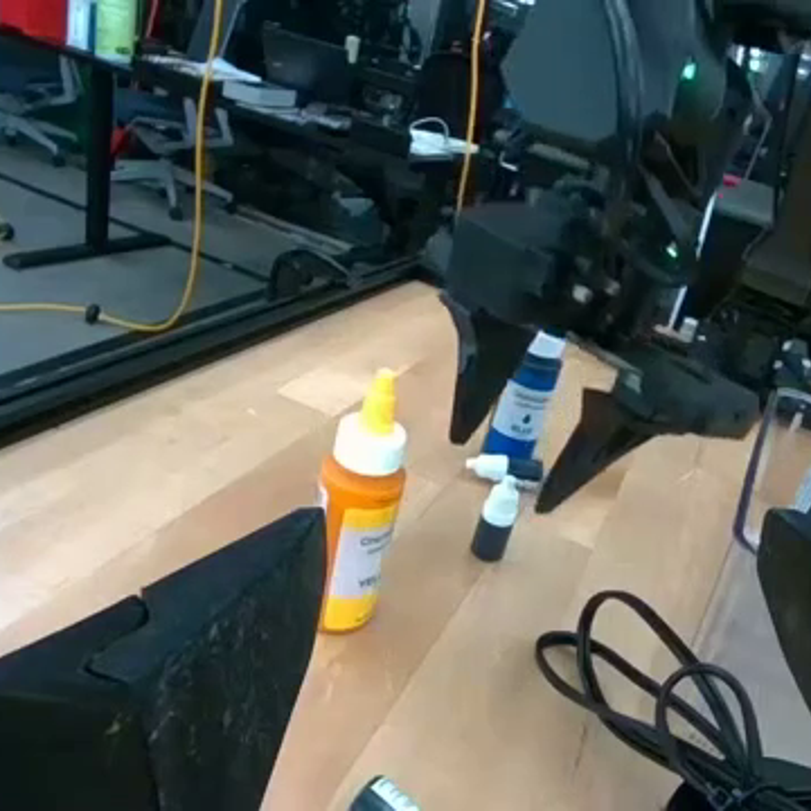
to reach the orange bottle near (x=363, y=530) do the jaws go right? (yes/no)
no
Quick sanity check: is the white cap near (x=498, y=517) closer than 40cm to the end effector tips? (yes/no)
yes
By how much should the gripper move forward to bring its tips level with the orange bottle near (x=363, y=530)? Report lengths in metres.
0.169
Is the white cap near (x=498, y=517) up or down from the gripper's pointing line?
down
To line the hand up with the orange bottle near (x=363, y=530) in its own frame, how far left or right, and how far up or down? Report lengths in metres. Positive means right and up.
-0.050, -0.092
